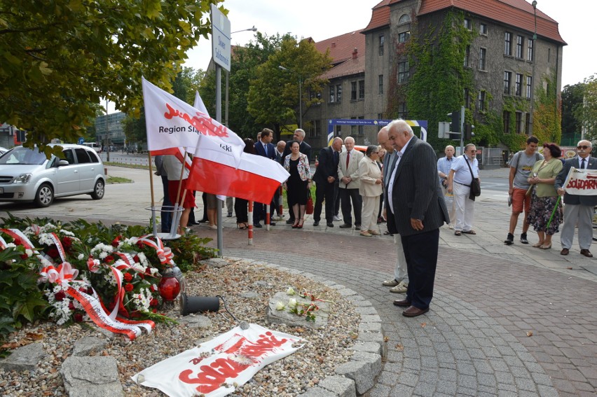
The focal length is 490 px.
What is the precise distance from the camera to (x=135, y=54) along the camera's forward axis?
5.62 metres

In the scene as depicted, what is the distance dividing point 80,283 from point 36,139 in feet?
9.71

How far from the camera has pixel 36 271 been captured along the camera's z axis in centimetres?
416

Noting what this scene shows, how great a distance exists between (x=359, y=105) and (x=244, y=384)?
53332mm

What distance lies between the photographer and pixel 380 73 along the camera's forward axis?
50812 millimetres

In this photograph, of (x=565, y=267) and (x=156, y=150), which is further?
(x=565, y=267)

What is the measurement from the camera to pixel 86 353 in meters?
3.46

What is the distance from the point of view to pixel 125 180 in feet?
91.4

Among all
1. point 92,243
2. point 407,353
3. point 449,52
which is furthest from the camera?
point 449,52

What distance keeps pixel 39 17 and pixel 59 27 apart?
1055mm

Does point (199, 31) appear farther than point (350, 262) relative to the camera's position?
No

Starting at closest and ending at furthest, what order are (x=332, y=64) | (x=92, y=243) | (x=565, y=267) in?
(x=92, y=243), (x=565, y=267), (x=332, y=64)

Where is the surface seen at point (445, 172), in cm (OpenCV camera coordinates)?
(364, -64, 1224)

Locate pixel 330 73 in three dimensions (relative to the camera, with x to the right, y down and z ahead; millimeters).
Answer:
(3838, -15101, 59500)

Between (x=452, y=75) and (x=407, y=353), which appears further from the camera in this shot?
(x=452, y=75)

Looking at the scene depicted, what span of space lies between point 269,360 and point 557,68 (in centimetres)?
6132

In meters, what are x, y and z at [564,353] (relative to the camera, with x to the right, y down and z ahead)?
(2.34, 1.36, 4.35)

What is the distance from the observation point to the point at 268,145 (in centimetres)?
1148

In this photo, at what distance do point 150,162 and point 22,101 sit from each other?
2.00 meters

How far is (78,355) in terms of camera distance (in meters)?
3.39

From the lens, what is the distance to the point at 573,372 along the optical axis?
13.0ft

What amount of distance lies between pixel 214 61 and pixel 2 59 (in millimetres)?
2669

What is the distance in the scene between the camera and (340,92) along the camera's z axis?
57.8 metres
